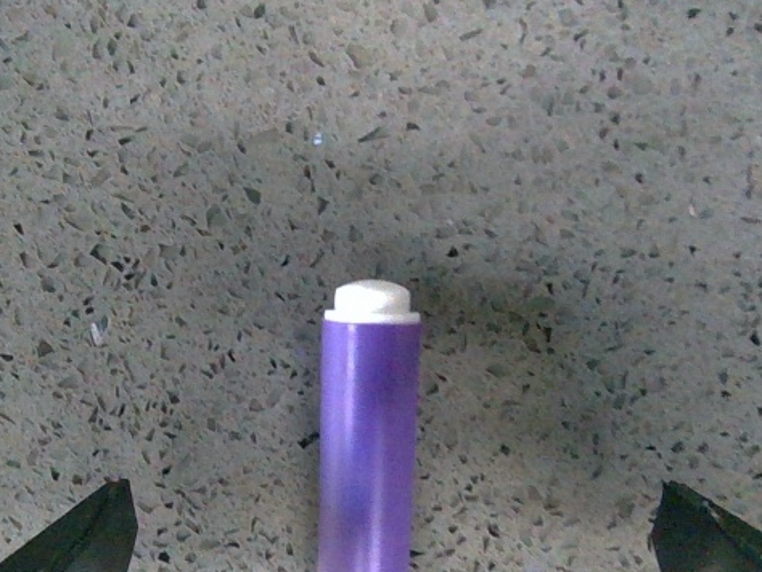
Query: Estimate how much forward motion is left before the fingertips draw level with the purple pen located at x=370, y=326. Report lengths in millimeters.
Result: Still 11 mm.
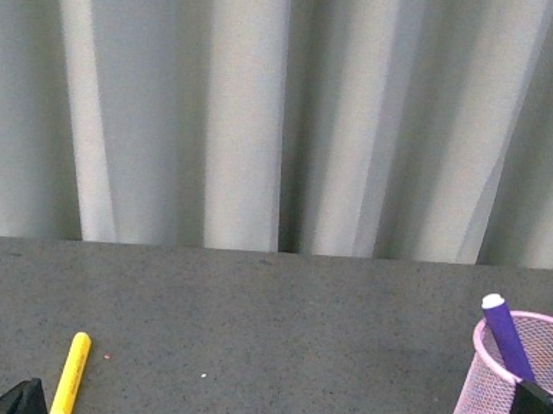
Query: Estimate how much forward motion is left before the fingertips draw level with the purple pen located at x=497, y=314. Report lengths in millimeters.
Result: Still 237 mm.
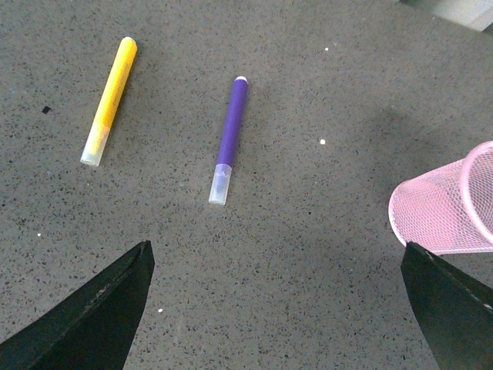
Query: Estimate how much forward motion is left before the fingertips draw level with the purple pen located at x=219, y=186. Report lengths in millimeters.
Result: Still 163 mm.
